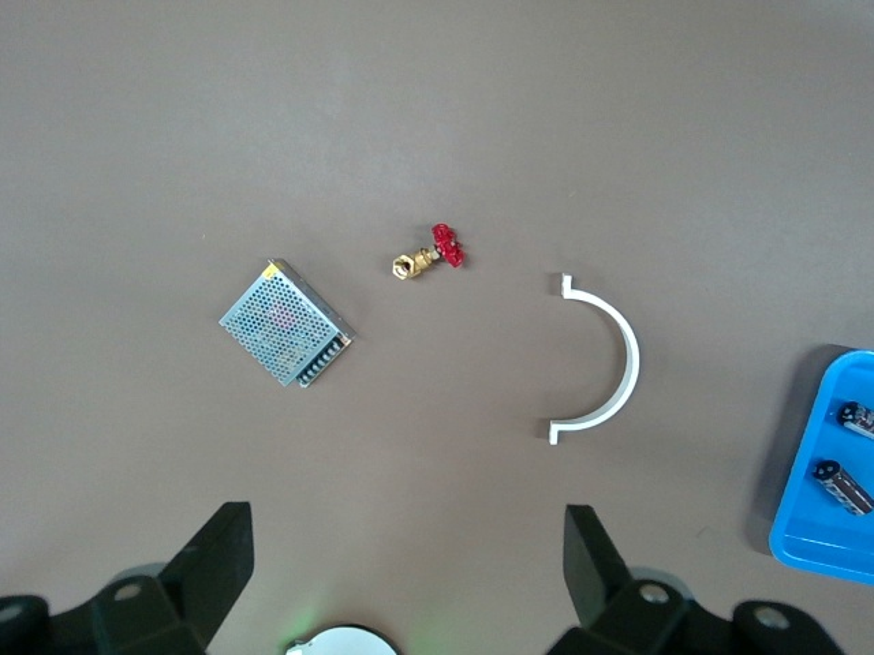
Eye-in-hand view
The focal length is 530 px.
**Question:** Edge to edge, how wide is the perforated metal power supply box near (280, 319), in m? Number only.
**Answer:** 0.124

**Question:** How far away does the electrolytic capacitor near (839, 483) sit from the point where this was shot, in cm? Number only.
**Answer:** 58.9

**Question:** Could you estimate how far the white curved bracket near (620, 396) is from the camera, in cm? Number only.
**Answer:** 60.2

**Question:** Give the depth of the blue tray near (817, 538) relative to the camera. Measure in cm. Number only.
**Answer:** 63.0

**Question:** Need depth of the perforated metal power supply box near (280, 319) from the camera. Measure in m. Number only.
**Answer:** 0.616

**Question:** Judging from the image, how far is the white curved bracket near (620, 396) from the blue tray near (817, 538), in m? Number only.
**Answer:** 0.304

